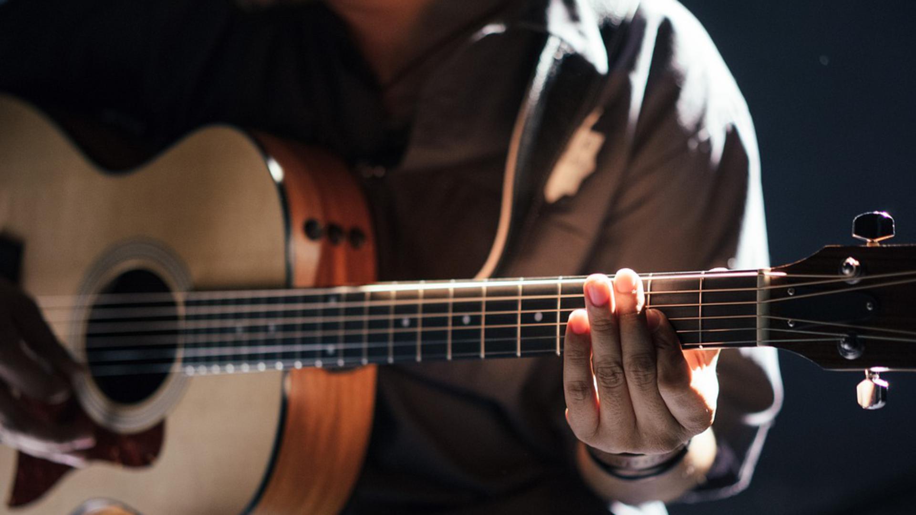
The fret wire at (420,323) has a depth from the camera of 73.7 centimetres.
Measured across, the guitar neck comes to 4.7 centimetres.
The longest measurement of the sound hole is around 10.2 centimetres.
In this image, the depth of the sound hole is roughly 86.0 centimetres.
Measured end to end, the guitar neck is approximately 36.8 centimetres.
